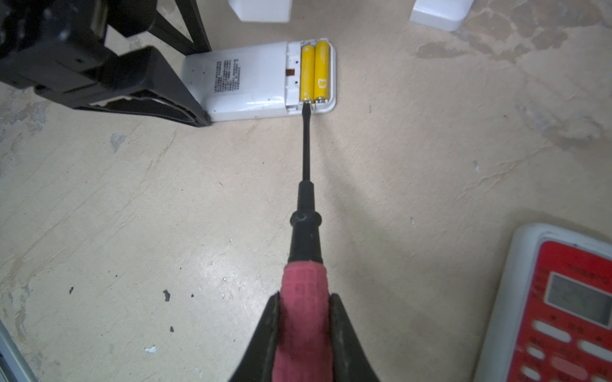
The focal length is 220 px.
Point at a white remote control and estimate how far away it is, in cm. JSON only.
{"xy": [244, 80], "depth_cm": 16.4}
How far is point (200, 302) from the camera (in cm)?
15.7
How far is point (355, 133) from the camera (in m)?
0.16
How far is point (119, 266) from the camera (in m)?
0.17
